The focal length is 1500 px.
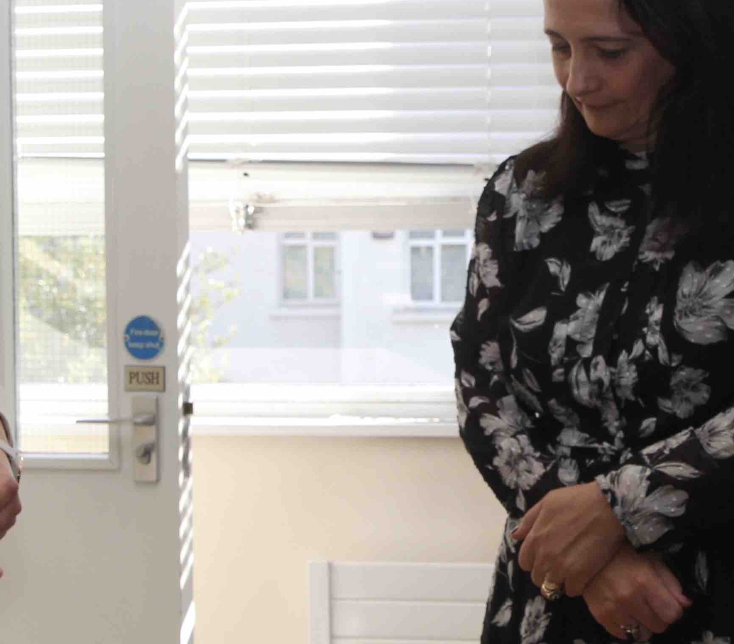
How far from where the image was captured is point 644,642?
4.77 feet

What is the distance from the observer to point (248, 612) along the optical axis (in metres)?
3.09

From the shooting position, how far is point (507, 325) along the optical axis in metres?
1.64

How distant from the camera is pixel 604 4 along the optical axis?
1.57 metres

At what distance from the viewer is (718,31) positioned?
1585 millimetres

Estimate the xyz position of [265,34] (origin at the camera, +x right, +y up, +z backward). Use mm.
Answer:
(-211, 598, -3109)

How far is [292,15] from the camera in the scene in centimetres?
310

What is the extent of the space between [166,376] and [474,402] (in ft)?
3.87

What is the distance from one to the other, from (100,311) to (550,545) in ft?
4.85

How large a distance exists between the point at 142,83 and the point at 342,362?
2.64 ft

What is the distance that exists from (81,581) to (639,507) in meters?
1.58

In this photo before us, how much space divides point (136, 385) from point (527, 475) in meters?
1.31

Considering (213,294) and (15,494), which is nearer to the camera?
(15,494)

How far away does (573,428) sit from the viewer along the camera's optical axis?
158cm

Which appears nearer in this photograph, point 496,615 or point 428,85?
point 496,615

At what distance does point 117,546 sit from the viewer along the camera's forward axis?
2.74 meters

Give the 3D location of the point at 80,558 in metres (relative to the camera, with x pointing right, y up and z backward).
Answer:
(-0.54, -0.44, -2.76)

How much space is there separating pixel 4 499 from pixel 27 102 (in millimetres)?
1453

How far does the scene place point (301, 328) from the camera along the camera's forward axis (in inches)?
127

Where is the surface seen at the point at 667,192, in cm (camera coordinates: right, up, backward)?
(30, 13, -156)

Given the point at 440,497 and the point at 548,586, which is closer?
the point at 548,586
